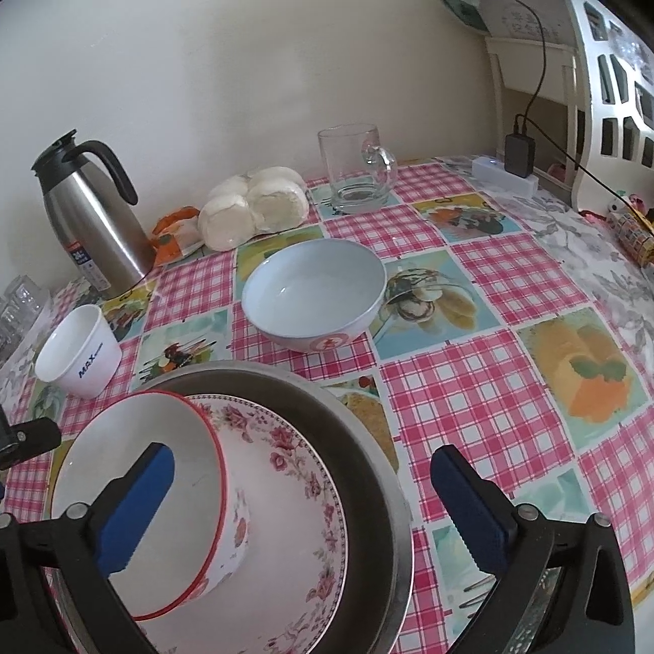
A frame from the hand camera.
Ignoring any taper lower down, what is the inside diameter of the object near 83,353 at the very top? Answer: 11 cm.
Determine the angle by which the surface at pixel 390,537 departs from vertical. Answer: 77°.
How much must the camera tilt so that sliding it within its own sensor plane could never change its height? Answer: 43°.
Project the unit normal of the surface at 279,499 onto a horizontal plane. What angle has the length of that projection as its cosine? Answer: 83°.
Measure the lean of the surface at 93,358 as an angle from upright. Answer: 12°.
